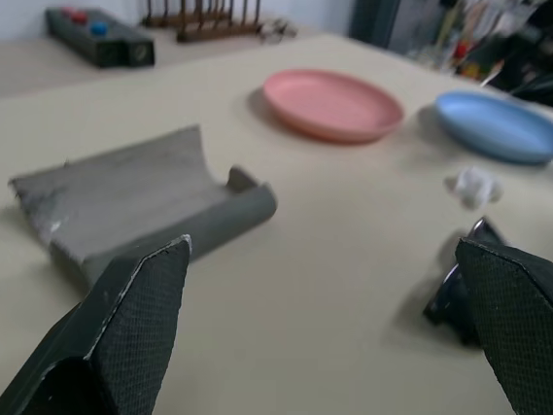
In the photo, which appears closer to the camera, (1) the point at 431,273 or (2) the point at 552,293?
(2) the point at 552,293

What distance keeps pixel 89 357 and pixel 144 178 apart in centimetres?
29.2

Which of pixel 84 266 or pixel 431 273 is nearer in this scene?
pixel 84 266

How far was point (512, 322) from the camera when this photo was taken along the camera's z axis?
0.075 meters

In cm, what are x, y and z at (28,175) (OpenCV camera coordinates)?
(-17.4, -2.3, 27.1)

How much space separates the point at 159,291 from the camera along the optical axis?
82 mm

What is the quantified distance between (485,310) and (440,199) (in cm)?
32.4

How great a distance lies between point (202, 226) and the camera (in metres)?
0.276

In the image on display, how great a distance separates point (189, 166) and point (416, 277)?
0.221 metres

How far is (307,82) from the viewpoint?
57.2cm

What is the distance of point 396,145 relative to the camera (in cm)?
46.8

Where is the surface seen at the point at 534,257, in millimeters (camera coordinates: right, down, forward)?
(54, 10, 77)

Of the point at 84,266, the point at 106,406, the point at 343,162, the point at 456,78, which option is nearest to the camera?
the point at 106,406

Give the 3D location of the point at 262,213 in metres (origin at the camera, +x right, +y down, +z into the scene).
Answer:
(-0.010, 0.005, 0.311)

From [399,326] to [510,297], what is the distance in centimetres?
18.9

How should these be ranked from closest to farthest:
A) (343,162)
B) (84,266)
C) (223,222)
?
(84,266) → (223,222) → (343,162)

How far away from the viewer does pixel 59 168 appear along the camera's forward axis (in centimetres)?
28.3

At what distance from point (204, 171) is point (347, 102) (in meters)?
0.274

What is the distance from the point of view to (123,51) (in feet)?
1.816

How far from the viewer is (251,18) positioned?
0.887m

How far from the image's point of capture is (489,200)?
15.51 inches

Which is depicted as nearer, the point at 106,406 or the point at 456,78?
the point at 106,406

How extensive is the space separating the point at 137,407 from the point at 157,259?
0.094 ft
